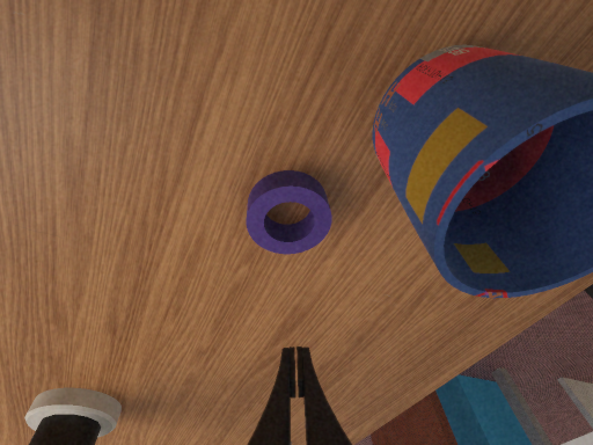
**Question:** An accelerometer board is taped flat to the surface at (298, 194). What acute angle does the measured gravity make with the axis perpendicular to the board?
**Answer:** 1 deg.

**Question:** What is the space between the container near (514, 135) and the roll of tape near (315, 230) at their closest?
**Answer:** 1.5 inches.

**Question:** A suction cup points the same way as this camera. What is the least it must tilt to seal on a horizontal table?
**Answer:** 38 deg.

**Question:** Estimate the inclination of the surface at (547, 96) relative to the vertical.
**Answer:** 0 deg.

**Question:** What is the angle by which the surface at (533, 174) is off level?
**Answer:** 88 deg.

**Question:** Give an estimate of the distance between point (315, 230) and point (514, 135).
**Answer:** 5.0 inches.

